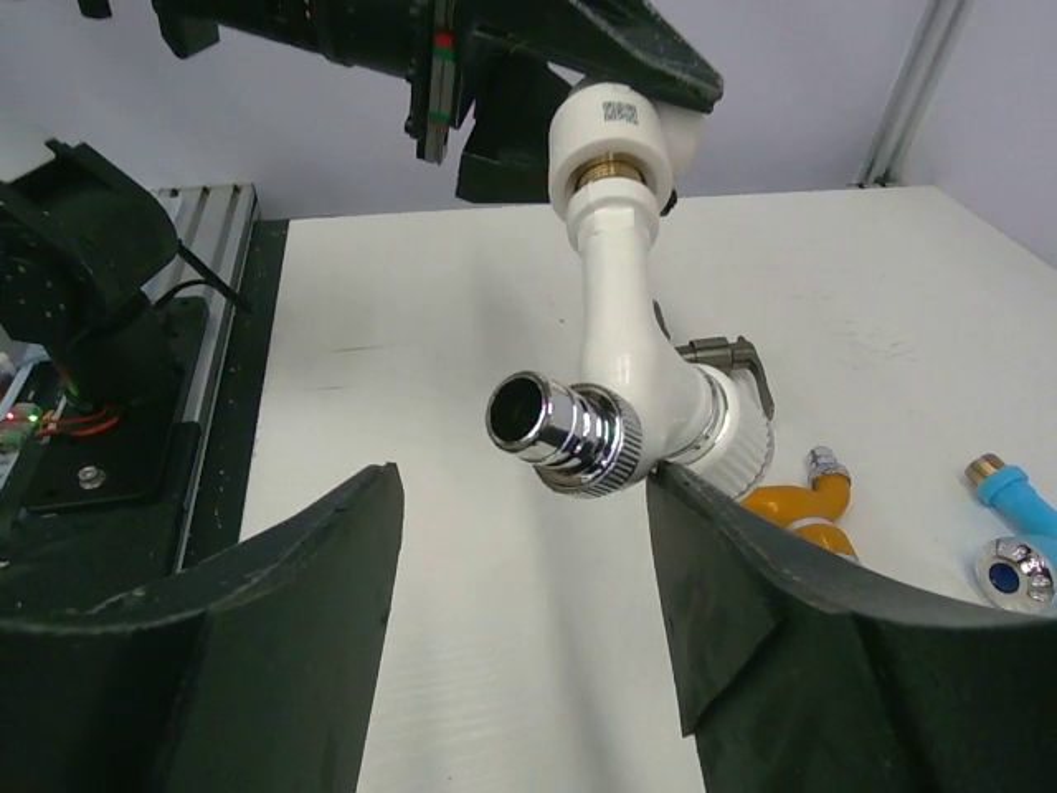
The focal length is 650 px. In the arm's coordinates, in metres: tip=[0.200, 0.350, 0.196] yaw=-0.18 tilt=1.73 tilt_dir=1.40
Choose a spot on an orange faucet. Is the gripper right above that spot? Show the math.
Orange faucet: pixel (801, 511)
Spot straight below the gripper: (524, 480)
Offset right in the picture ≈ 0.153 m
Offset up in the picture ≈ 0.121 m, ignoring height (the point only appears below the landing spot because of the viewpoint)
Picture right, in the arm's axes = (cos(yaw), sin(yaw)) = (cos(-0.18), sin(-0.18)) = (0.984, -0.179)
Picture up, in the arm's axes = (-sin(yaw), cos(yaw)) = (0.179, 0.984)
Move = offset right × picture right + offset up × picture up = 0.153 × (0.984, -0.179) + 0.121 × (0.179, 0.984) = (0.172, 0.092) m
Target = tip + move = (0.200, 0.350) + (0.172, 0.092) = (0.372, 0.442) m
Length of the move = √(0.172² + 0.092²) = 0.195 m
Lined up (within 0.02 m)? 0.195 ≥ 0.02, so no
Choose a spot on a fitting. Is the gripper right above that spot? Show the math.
Fitting: pixel (578, 433)
Spot straight below the gripper: (524, 480)
Offset right in the picture ≈ 0.011 m
Offset up in the picture ≈ -0.009 m, ignoring height (the point only appears above the landing spot because of the viewpoint)
Picture right, in the arm's axes = (cos(yaw), sin(yaw)) = (cos(-0.18), sin(-0.18)) = (0.984, -0.179)
Picture up, in the arm's axes = (-sin(yaw), cos(yaw)) = (0.179, 0.984)
Move = offset right × picture right + offset up × picture up = 0.011 × (0.984, -0.179) + (-0.009) × (0.179, 0.984) = (0.009, -0.011) m
Target = tip + move = (0.200, 0.350) + (0.009, -0.011) = (0.209, 0.339) m
Length of the move = √(0.009² + (-0.011)²) = 0.014 m
Lined up (within 0.02 m)? 0.014 < 0.02, so yes
